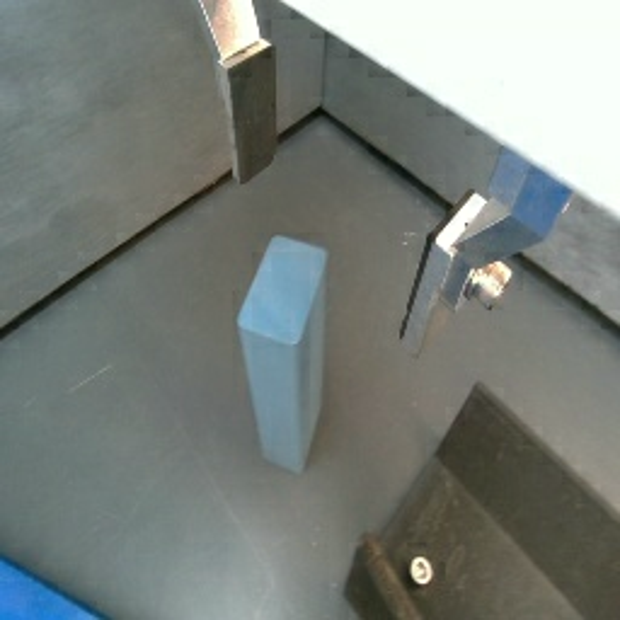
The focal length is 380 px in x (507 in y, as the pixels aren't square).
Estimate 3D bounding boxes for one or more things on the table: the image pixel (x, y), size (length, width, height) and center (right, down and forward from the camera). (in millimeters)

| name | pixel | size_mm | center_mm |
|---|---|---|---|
| blue rectangular block | [282, 316] | [41, 28, 99] | [-10, 25, 194] |

